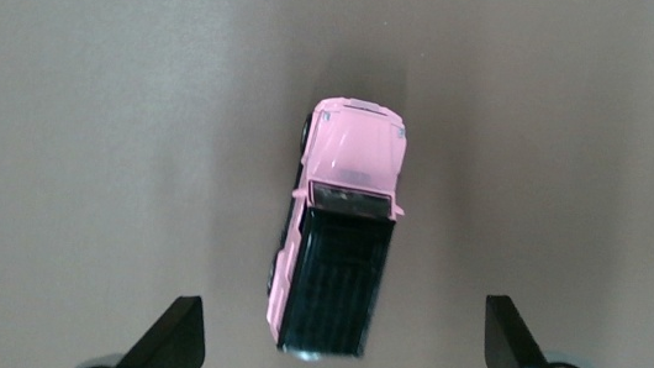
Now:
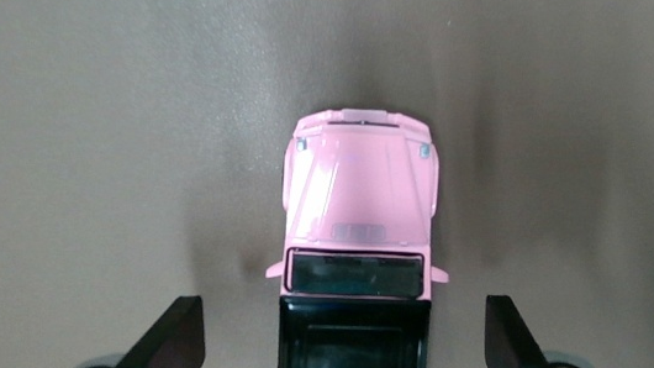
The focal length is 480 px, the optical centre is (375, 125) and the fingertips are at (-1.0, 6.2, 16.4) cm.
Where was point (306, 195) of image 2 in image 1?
[324, 149]
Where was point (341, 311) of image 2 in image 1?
[341, 221]
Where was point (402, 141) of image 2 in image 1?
[389, 125]
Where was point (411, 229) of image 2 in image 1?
[385, 180]
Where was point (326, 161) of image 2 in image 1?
[340, 129]
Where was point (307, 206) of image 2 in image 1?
[325, 156]
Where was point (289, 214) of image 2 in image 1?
[311, 159]
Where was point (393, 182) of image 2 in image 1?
[379, 149]
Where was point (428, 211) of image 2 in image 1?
[396, 171]
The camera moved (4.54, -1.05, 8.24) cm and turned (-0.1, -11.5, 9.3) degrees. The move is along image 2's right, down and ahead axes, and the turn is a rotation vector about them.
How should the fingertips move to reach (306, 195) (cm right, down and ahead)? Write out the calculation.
In image 1: (324, 149)
Lens distortion: small
With the camera's turn undone = (324, 149) rotated by (0.1, 11.5, -9.3) degrees = (425, 148)
Disparity in x = 425 - 306 = 119 px
Pixels from centre = 425 - 375 = 50 px
Depth = (focal length * move right - pixels from centre * move ahead) / disparity = (480 * 4.54 - 50 * 8.24) / 119 = (2179.2 - 412) / 119 = 1767.2 / 119 = 14.9 cm
Right of the camera = (x - centre x) * depth / focal length = (306 - 375) * 14.9 / 480 = -2.1 cm
Down from the camera = (y - centre y) * depth / focal length = (195 - 125) * 14.9 / 480 = 2.2 cm
From the fingertips = (right, down, depth) - fingertips = (-2.1, 2.2, 14.9) - (-1.0, 6.2, 16.4) = (-1.1, -4.0, -1.5) cm
Is that point where the fingertips would close? no
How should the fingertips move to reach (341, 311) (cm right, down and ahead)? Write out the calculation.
In image 1: (341, 221)
Lens distortion: small
With the camera's turn undone = (341, 221) rotated by (0.1, 11.5, -9.3) degrees = (453, 217)
Disparity in x = 453 - 341 = 112 px
Pixels from centre = 453 - 375 = 78 px
Depth = (focal length * move right - pixels from centre * move ahead) / disparity = (480 * 4.54 - 78 * 8.24) / 112 = (2179.2 - 642.72) / 112 = 1536.48 / 112 = 13.7 cm
Right of the camera = (x - centre x) * depth / focal length = (341 - 375) * 13.7 / 480 = -1.0 cm
Down from the camera = (y - centre y) * depth / focal length = (311 - 125) * 13.7 / 480 = 5.3 cm
From the fingertips = (right, down, depth) - fingertips = (-1.0, 5.3, 13.7) - (-1.0, 6.2, 16.4) = (0.0, -0.9, -2.7) cm
Is that point where the fingertips would close? maybe
